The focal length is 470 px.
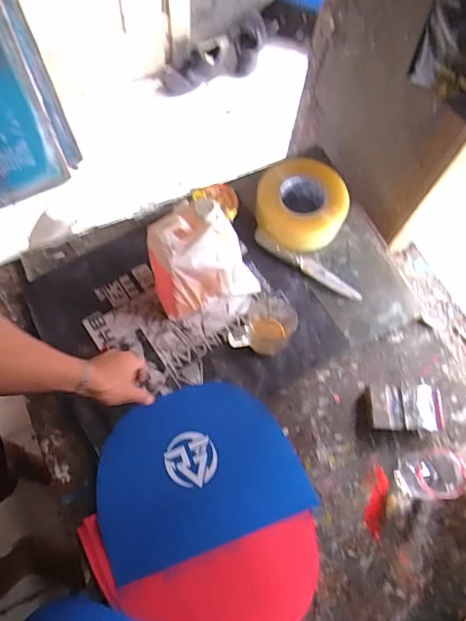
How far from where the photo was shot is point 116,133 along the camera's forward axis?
1960 millimetres

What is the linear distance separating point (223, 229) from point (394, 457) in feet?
1.38

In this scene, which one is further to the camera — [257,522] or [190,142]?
[190,142]

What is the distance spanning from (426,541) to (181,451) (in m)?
0.37

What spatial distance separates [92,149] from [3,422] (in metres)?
1.24

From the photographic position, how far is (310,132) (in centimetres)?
101.4

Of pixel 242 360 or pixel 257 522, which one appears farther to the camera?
pixel 242 360

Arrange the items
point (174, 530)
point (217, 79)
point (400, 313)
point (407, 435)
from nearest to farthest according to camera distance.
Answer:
point (174, 530) → point (407, 435) → point (400, 313) → point (217, 79)

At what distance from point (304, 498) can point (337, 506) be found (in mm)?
49

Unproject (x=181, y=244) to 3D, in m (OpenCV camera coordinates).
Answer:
(-0.064, -0.081, 0.585)

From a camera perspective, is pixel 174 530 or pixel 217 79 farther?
pixel 217 79

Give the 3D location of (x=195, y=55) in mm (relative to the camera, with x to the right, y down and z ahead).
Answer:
(-134, -898, 1705)

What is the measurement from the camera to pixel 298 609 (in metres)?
0.61

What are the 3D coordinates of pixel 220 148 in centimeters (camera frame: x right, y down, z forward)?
(-5.6, -67.3, 200.5)

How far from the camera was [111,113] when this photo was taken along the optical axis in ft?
6.17

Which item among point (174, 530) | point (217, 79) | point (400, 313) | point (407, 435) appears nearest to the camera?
point (174, 530)

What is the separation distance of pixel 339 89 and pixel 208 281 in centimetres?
48.5

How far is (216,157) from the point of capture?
204.0 centimetres

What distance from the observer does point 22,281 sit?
0.78m

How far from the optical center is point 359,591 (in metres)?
0.64

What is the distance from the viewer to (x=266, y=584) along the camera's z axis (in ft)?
2.03

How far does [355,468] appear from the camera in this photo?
0.70 meters

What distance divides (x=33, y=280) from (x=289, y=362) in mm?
443
